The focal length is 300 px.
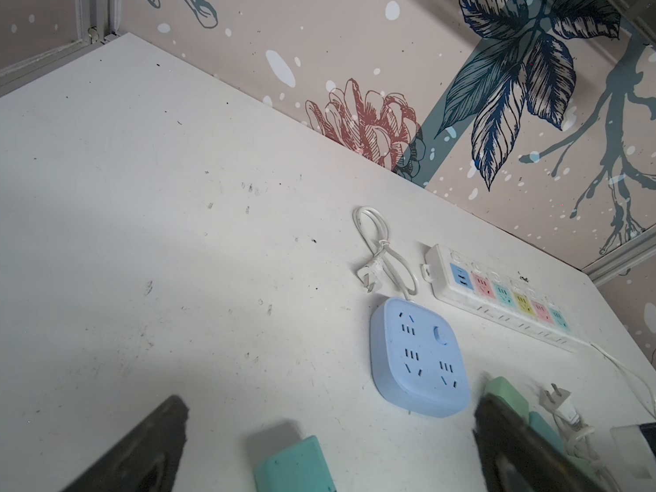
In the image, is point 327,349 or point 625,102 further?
point 625,102

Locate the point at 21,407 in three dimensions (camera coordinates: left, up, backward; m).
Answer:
(0.169, -0.083, -0.166)

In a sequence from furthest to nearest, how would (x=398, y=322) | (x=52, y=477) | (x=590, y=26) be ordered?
(x=590, y=26) → (x=398, y=322) → (x=52, y=477)

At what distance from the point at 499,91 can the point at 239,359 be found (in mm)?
599

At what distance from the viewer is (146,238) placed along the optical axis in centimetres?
25.9

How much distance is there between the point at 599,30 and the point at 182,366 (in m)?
0.728

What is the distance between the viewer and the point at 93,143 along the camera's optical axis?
29.2cm

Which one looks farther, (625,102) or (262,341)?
(625,102)

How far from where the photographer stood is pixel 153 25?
468 millimetres

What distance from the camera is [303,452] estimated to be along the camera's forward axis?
19.4 centimetres

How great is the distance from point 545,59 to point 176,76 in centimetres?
60.3

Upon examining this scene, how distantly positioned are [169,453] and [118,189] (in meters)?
0.261

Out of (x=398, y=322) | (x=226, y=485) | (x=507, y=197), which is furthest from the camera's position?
(x=507, y=197)

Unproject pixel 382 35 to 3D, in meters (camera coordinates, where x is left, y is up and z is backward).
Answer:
(-0.089, 0.324, -0.480)

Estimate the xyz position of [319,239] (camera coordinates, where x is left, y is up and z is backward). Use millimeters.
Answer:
(11, 8, -367)

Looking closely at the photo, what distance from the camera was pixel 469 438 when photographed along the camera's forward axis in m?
0.295

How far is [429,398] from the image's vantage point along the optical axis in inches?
10.47

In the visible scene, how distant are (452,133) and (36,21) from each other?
2.156ft

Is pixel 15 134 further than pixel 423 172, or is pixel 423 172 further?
pixel 423 172

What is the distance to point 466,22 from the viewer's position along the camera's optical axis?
1.530ft

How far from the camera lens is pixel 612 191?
26.14 inches

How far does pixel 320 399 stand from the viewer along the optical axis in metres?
0.247

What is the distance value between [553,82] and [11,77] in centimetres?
80.8
